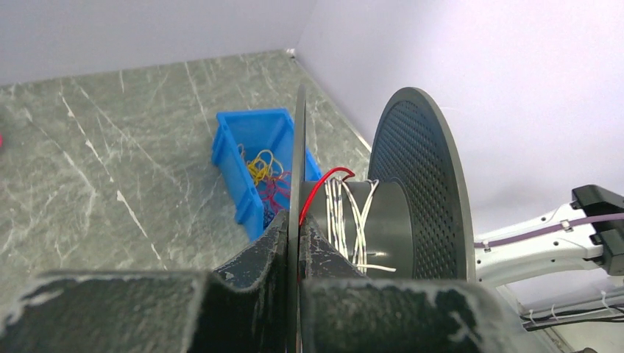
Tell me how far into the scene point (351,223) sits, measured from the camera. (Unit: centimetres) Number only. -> 16.6
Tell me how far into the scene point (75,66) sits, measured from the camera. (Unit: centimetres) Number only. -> 61.3
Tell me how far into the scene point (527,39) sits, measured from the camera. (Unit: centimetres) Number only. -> 61.3
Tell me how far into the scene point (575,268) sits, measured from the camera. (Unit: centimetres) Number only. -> 44.1
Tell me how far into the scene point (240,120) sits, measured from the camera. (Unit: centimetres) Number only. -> 61.4
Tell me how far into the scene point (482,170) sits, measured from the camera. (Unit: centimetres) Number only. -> 76.4
